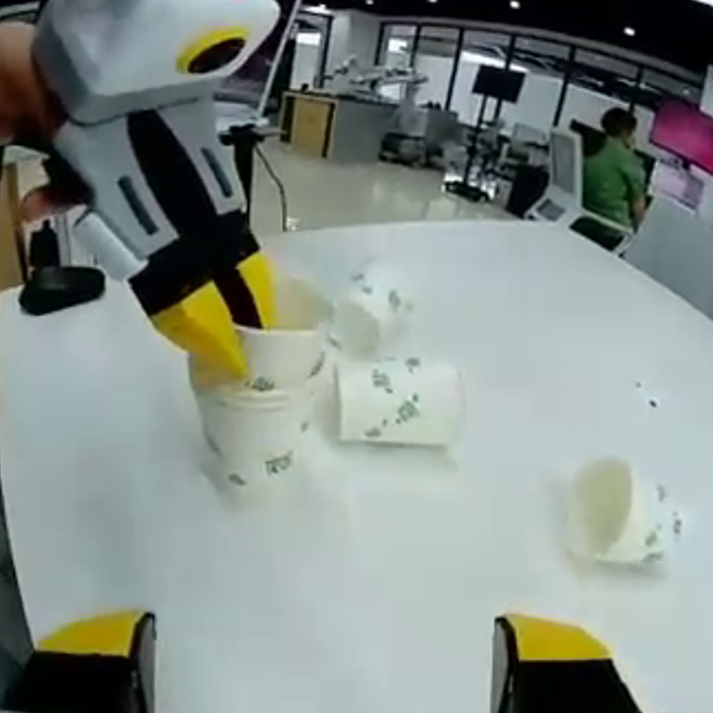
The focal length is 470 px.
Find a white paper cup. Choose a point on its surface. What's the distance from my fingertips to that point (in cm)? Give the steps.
Where the fingertips would meet: pixel (359, 582), depth ≈ 12.8 cm
White paper cup: pixel (402, 400), depth ≈ 29.9 cm
Forward = object depth - fingertip depth = 29.9 - 12.8 = 17.1 cm
Right of the fingertips ≈ 4.2 cm
Down from the fingertips ≈ -5.1 cm
Straight-line distance = √(forward² + right² + down²) = √(17.1² + 4.2² + (-5.1)²) = 18.3 cm
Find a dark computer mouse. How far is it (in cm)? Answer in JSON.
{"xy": [56, 290], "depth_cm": 42.0}
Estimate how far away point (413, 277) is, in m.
0.582
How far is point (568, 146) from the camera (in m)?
1.619
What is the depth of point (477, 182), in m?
4.217
